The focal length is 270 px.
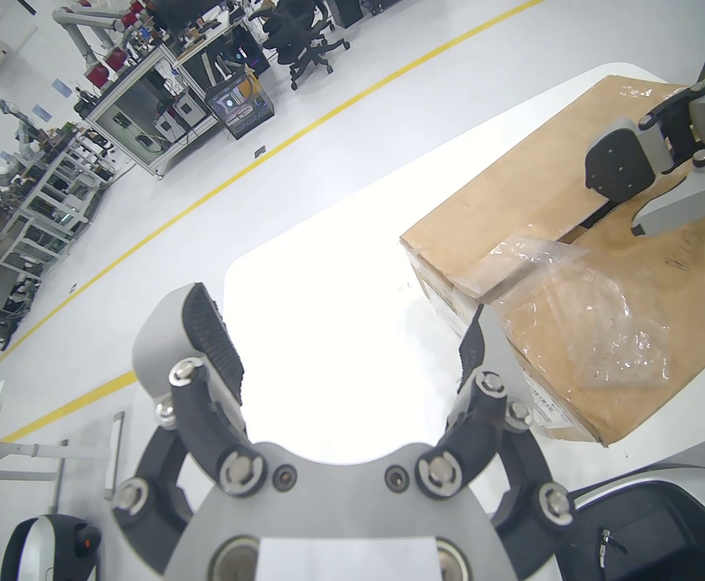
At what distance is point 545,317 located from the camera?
195 millimetres

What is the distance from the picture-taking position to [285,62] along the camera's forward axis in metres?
2.535

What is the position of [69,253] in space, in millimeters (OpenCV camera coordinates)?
(-3857, -561, 3457)

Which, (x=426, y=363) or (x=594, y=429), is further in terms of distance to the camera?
(x=426, y=363)

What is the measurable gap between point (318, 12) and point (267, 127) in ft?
4.405

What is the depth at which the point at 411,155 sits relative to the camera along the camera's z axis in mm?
1470

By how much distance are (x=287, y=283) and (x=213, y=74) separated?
9.607 feet

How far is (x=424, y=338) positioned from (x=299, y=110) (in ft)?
8.525

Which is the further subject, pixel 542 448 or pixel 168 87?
pixel 168 87

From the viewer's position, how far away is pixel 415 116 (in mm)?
1609

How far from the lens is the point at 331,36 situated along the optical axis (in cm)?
285.6

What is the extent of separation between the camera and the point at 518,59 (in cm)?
146.9

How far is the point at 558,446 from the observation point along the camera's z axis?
27.8 cm

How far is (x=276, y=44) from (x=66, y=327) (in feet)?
11.300

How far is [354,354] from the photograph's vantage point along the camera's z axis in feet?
1.407

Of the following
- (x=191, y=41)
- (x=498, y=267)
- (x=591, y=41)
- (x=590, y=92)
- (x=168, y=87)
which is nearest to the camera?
(x=498, y=267)

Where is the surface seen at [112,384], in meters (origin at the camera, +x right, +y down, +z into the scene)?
(-1.567, 0.621, 1.703)

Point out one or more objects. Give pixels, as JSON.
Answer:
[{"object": "white label", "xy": [543, 411]}]
